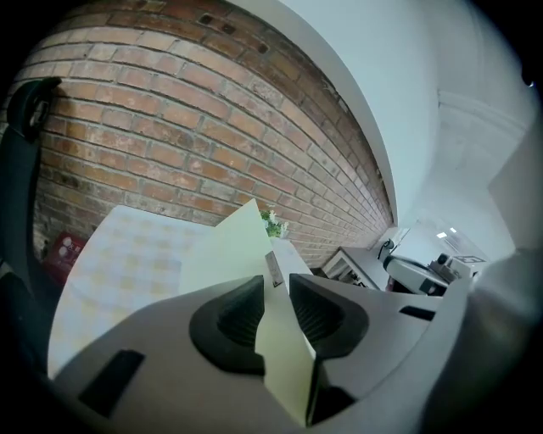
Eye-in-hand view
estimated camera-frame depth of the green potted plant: 446 mm
